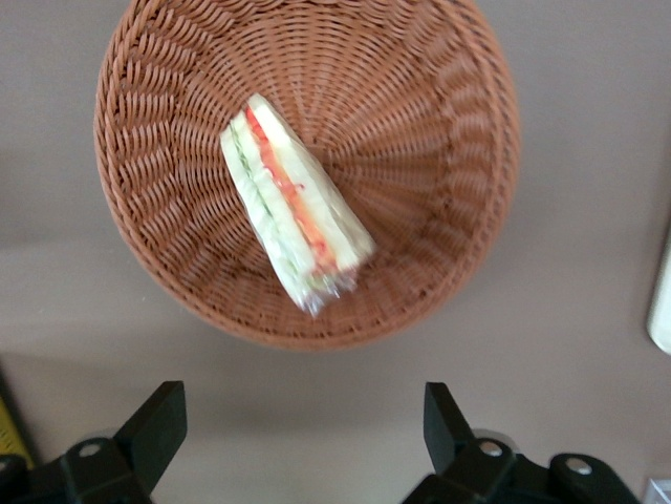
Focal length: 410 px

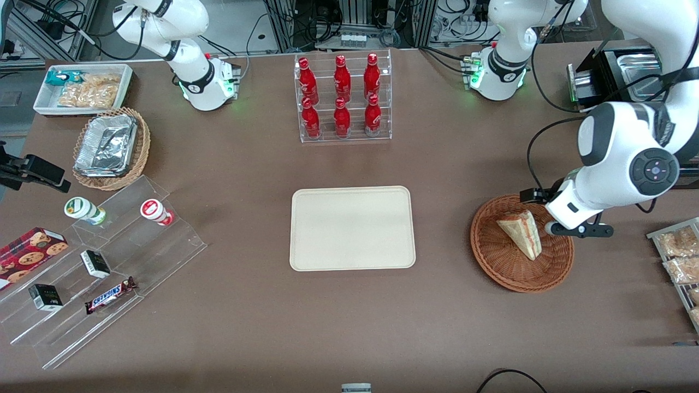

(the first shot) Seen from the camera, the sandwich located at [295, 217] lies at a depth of 0.248 meters.
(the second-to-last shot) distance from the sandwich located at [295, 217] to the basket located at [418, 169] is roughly 0.126 meters
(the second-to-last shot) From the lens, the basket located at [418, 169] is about 0.323 meters away.
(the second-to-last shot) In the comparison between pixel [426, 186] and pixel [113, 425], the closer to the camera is pixel [426, 186].
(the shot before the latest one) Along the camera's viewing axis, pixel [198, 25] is 0.276 meters out.
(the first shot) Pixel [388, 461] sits 0.461 meters from the camera.
